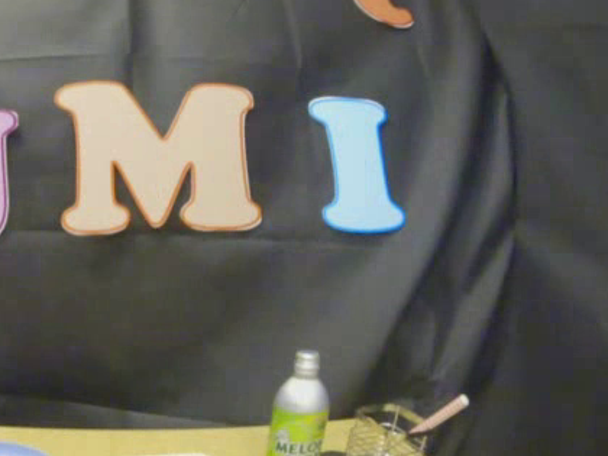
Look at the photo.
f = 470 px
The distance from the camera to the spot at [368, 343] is 33 inches.
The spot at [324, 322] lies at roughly 33 inches from the camera.
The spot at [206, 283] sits 31 inches from the camera.
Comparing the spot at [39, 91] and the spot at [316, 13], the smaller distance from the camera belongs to the spot at [39, 91].
